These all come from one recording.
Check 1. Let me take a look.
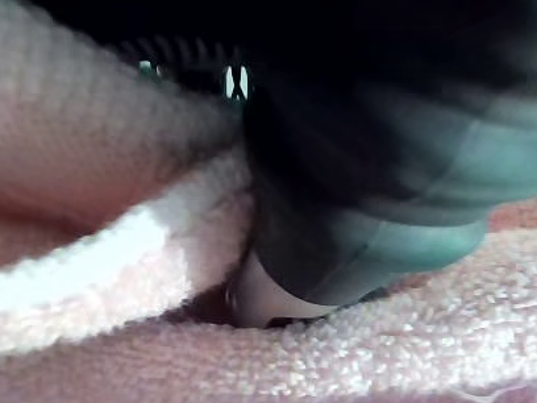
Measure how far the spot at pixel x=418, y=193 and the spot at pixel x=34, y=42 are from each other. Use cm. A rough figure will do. 10
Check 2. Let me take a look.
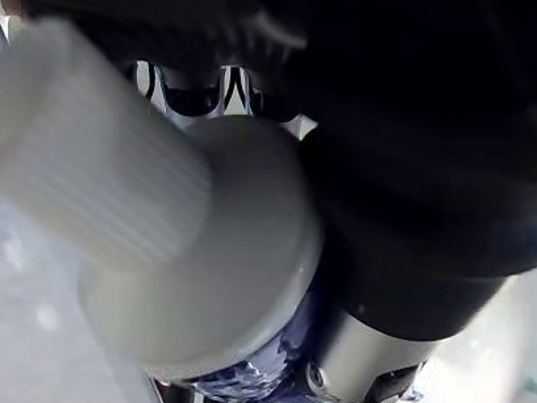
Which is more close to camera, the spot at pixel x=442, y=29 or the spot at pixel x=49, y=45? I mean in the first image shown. spot at pixel x=442, y=29
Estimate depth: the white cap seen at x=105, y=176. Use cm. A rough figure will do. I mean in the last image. 6
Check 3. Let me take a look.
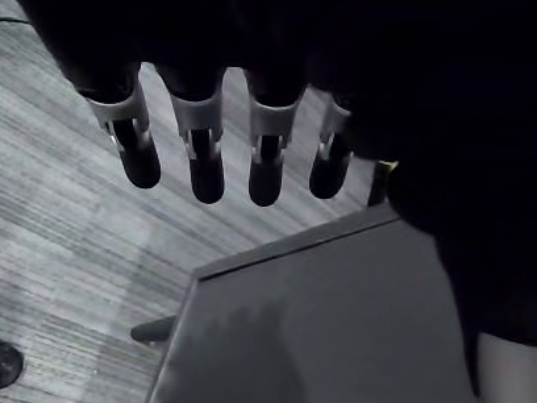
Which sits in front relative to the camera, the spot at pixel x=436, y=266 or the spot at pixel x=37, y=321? spot at pixel x=436, y=266
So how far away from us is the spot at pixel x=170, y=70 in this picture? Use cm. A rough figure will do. 9
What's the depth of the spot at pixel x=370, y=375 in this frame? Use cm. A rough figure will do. 20
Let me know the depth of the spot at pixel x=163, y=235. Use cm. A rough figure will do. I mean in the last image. 69
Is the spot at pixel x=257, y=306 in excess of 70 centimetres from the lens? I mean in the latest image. no
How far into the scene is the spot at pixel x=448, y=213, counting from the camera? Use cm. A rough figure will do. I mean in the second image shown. 6
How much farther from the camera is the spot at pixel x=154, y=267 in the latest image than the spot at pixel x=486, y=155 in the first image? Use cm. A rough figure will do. 59
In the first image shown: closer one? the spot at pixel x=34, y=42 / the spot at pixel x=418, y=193 spot at pixel x=418, y=193
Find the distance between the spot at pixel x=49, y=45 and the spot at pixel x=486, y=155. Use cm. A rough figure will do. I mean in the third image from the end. 10
